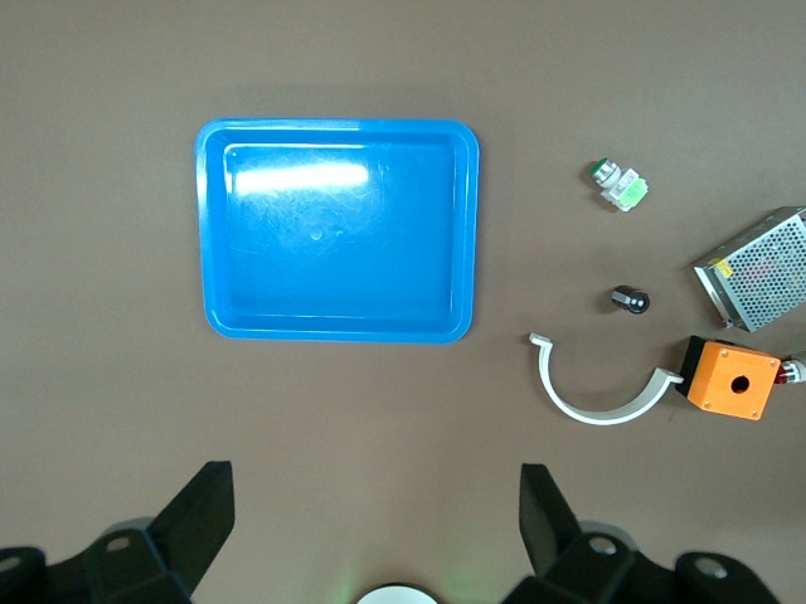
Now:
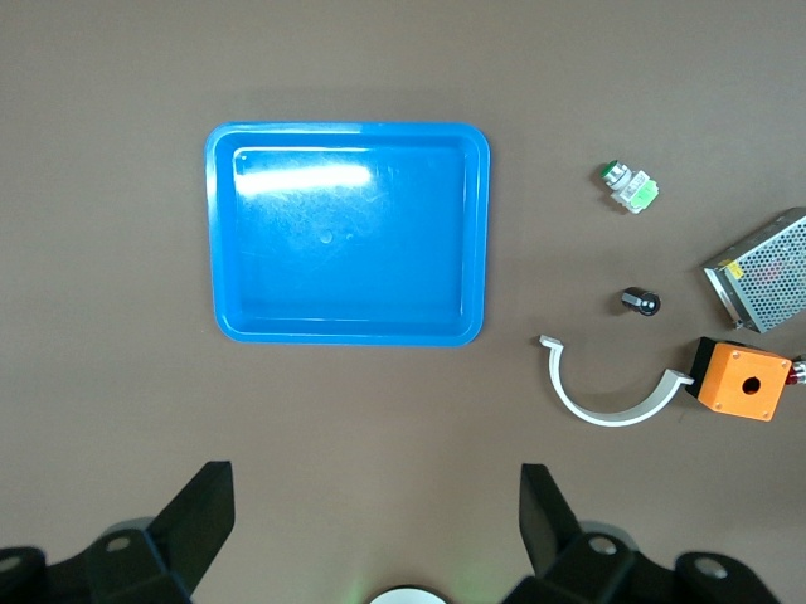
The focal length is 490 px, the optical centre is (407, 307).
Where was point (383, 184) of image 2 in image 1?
[373, 181]
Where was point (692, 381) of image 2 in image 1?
[681, 380]
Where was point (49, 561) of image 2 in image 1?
on the gripper
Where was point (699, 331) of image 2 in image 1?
[689, 330]
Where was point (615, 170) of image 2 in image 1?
[604, 168]
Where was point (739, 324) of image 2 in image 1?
[729, 322]
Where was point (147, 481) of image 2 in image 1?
[138, 477]
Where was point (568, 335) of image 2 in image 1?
[558, 333]
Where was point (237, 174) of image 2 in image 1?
[227, 170]
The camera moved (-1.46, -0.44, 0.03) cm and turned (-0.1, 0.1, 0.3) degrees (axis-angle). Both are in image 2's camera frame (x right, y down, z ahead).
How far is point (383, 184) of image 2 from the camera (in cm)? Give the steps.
Same point in image 1: (373, 181)
Lens distortion: small
With the camera's turn undone = (373, 181) rotated by (0.1, -0.1, -0.3) degrees = (371, 180)
Shift in x = 371 - 383 = -12 px
Pixels from centre = 371 - 407 = -36 px
Depth = (focal length · move right - pixels from centre · move ahead) / shift = (490 · (-1.46) - (-36) · 0.03) / (-12) = (-715.4 - (-1.08)) / (-12) = -714.32 / (-12) = 59.5 cm
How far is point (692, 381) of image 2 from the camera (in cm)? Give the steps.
Same point in image 1: (681, 380)
Lens distortion: small
With the camera's turn undone = (681, 380) rotated by (0.1, -0.1, -0.3) degrees = (680, 378)
Shift in x = 680 - 692 = -12 px
Pixels from centre = 680 - 407 = 273 px
Depth = (focal length · move right - pixels from centre · move ahead) / shift = (490 · (-1.46) - 273 · 0.03) / (-12) = (-715.4 - 8.19) / (-12) = -723.59 / (-12) = 60.3 cm
